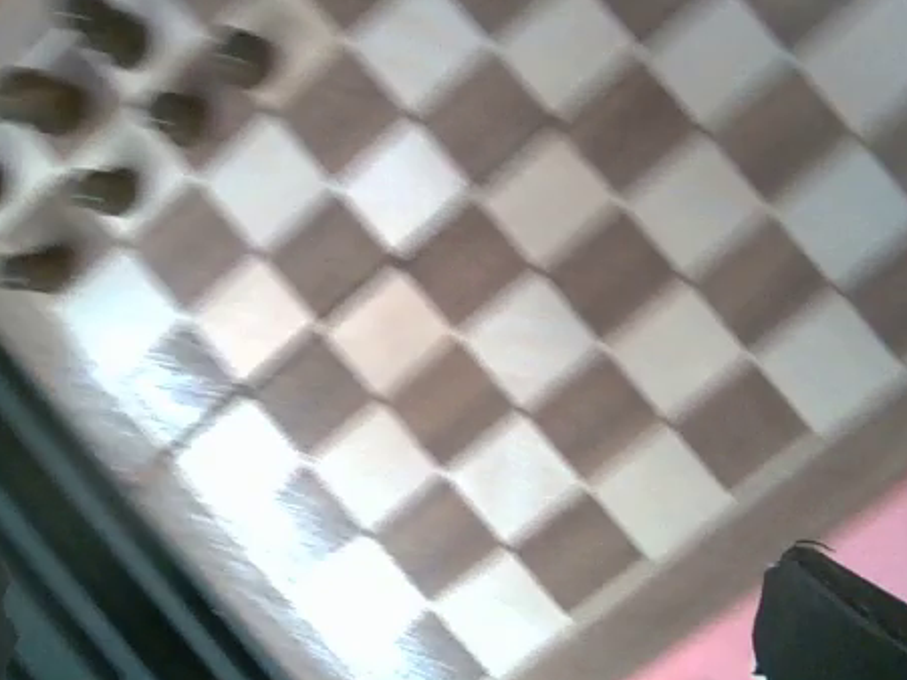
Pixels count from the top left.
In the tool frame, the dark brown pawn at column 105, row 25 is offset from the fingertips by 75 millimetres left, 48 millimetres up and 145 millimetres forward.
